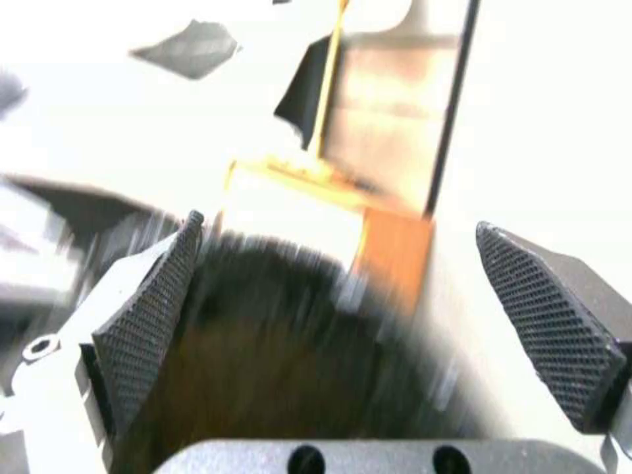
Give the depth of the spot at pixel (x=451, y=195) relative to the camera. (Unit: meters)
0.718 meters
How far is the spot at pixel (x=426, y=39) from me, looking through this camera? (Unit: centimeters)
76.2 centimeters
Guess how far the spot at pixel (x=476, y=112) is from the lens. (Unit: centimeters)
68.5 centimeters
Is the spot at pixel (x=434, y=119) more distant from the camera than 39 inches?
no
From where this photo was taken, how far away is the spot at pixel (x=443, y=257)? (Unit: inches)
28.6 inches
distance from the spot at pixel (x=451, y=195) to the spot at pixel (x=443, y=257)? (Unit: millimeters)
106 millimeters
